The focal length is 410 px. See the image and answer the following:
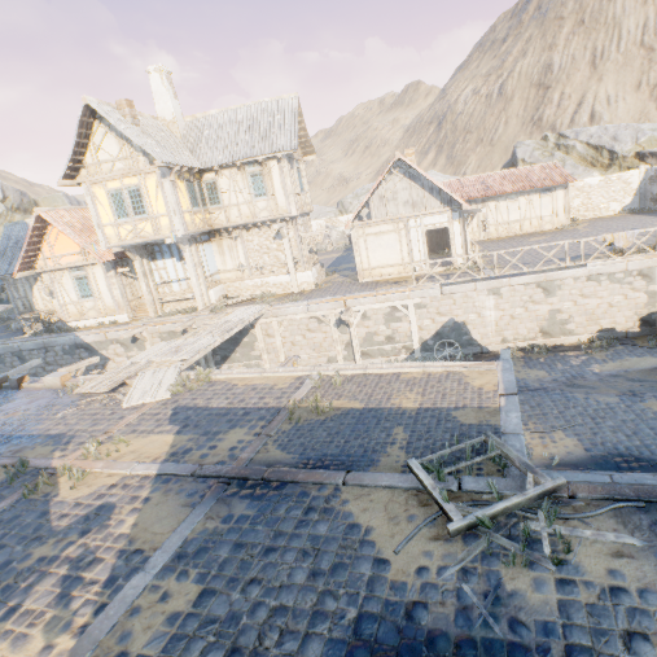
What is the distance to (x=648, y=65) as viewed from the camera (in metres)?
48.2

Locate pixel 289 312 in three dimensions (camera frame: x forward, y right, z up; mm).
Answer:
(19270, -1724, 776)

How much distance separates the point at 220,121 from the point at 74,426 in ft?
56.1

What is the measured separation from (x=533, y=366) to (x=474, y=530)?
12695mm

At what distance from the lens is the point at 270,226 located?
71.7ft

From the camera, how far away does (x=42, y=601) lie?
578 centimetres

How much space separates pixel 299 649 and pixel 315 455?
11.0ft

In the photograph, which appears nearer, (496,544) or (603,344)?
(496,544)

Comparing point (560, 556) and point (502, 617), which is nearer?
point (502, 617)

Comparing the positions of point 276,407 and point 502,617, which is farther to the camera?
point 276,407

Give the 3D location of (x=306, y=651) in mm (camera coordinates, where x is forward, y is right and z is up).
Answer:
(4370, -198, -3203)

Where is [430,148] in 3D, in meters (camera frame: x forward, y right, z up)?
(75.54, 19.56, 34.33)

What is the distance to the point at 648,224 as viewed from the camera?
74.8ft

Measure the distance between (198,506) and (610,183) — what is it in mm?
34405

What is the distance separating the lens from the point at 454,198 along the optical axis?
19501mm

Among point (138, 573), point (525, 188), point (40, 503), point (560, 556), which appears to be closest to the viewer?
point (560, 556)

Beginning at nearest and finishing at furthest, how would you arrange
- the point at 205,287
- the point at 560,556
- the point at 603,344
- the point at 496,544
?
the point at 560,556, the point at 496,544, the point at 603,344, the point at 205,287

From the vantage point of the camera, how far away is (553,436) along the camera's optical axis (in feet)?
38.8

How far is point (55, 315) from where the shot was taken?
26.8 meters

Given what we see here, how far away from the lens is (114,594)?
5628 mm

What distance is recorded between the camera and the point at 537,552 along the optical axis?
15.7 feet

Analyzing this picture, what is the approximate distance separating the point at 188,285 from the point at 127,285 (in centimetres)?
386

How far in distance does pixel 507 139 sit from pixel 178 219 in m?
57.0
